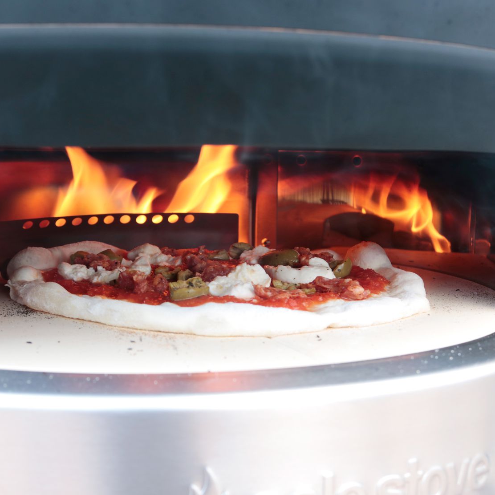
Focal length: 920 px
The direct distance between the pizza near (217, 288) and the perforated metal plate near (100, 229) works out to 0.199 metres.
Pixel (265, 19) appears at a camera distance of 0.414 metres.
The camera's distance to the melted mozzarella cheese near (87, 273) comes out to 0.593 metres.
The camera depth at the green olive slice near (187, 289) is 0.536 metres.
